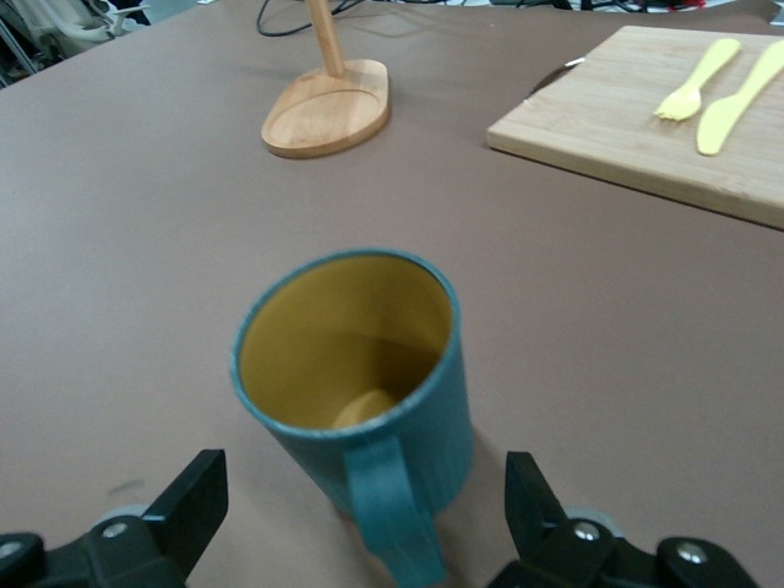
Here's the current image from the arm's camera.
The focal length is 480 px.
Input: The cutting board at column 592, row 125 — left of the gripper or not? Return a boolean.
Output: False
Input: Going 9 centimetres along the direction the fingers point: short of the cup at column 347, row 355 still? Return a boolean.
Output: False
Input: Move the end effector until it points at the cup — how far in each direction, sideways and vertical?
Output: Left: 1.3 centimetres, up: 3.0 centimetres
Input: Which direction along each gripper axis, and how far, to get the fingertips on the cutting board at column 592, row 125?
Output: Right: 16.5 centimetres, up: 18.0 centimetres, forward: 22.5 centimetres
